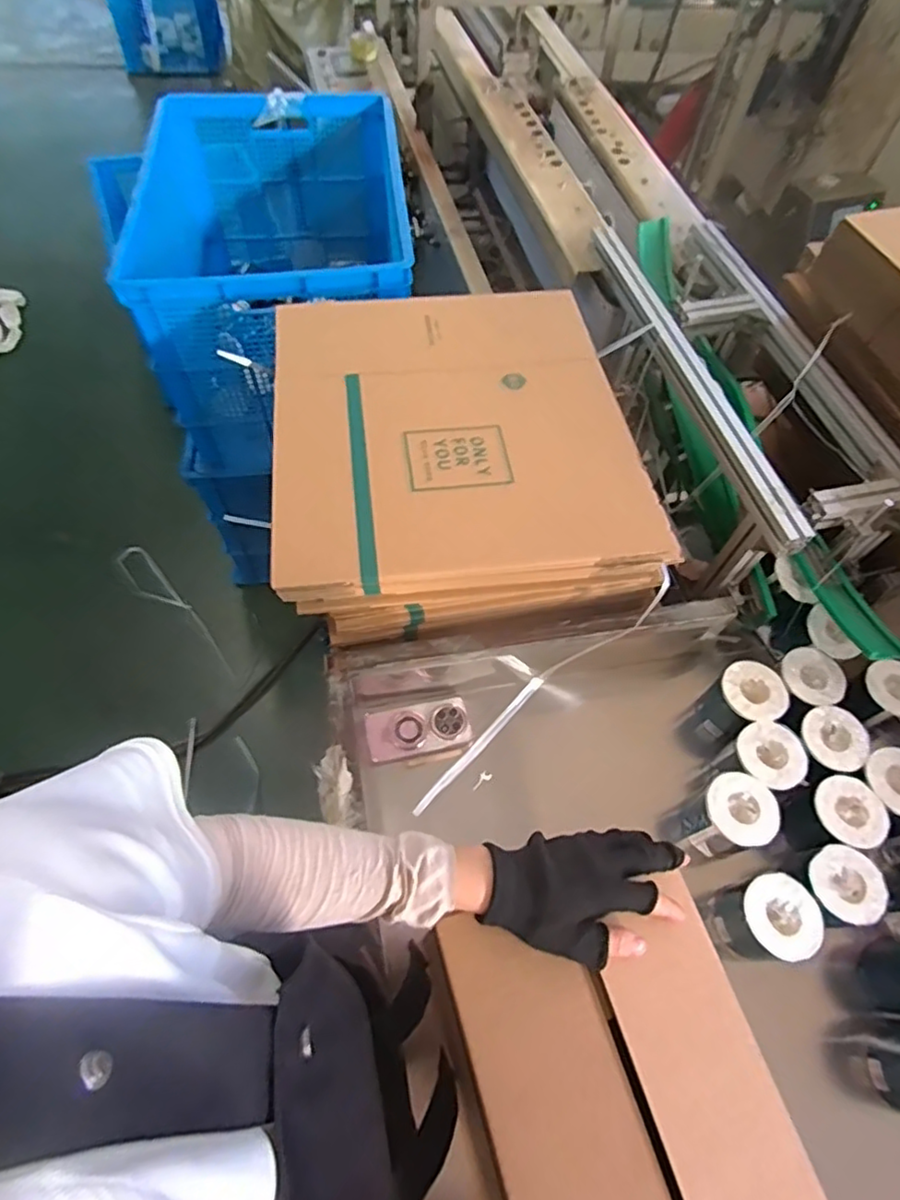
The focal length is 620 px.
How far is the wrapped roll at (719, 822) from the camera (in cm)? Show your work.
Endpoints: (685, 854), (769, 789)
Real span ≈ 15.5 cm
Span in pixels = √((769 − 685)² + (854 − 789)²) = 106 px
Distance from the camera = focal length × real span ÷ span in pixels = 620 × 15.5 ÷ 106 = 90.7 cm
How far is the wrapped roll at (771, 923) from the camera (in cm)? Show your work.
Endpoints: (704, 918), (823, 918)
Real span ≈ 15.8 cm
Span in pixels = 823 − 704 = 119 px
Distance from the camera = focal length × real span ÷ span in pixels = 620 × 15.8 ÷ 119 = 82.3 cm
